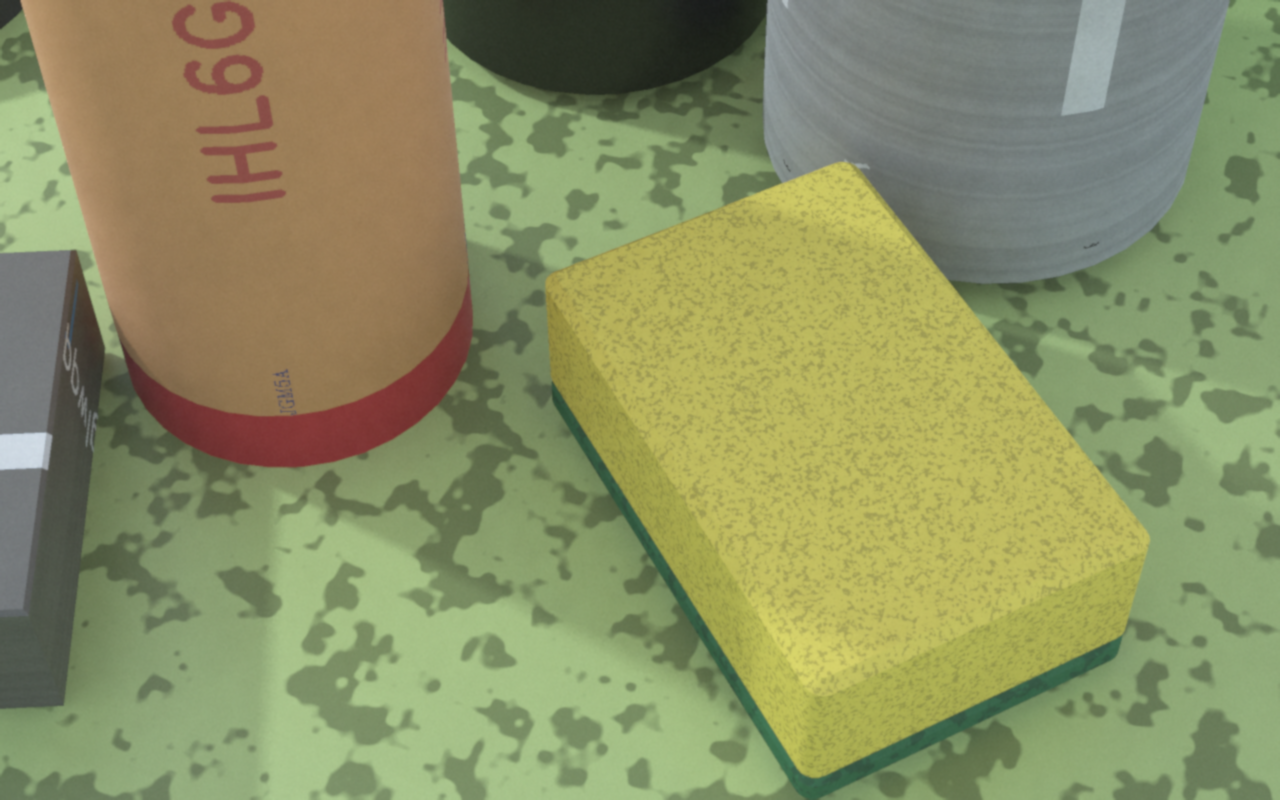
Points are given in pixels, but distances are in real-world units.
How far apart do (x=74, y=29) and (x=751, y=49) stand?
17.5 cm

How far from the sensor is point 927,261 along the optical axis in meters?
0.395

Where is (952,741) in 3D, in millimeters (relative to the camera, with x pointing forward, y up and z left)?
(377, -55, -50)

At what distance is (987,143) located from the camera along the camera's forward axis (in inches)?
15.81

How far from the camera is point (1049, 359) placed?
0.426 metres

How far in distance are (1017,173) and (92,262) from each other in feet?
0.571

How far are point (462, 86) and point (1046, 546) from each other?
172mm

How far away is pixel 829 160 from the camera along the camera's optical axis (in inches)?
16.69

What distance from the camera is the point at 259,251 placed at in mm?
367

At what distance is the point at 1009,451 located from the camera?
1.214 ft

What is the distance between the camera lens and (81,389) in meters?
0.406

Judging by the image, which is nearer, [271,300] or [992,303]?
[271,300]

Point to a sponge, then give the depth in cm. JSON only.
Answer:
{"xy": [839, 475], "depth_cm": 36.7}

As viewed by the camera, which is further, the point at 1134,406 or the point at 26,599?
the point at 1134,406

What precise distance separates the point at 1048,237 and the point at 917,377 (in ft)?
0.186

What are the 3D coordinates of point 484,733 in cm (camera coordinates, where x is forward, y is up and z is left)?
(37.9, -5.4, 2.5)

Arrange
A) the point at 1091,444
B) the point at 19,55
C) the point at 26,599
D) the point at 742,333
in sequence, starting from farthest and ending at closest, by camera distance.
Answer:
the point at 19,55
the point at 1091,444
the point at 742,333
the point at 26,599

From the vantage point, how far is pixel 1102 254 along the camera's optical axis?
431 mm
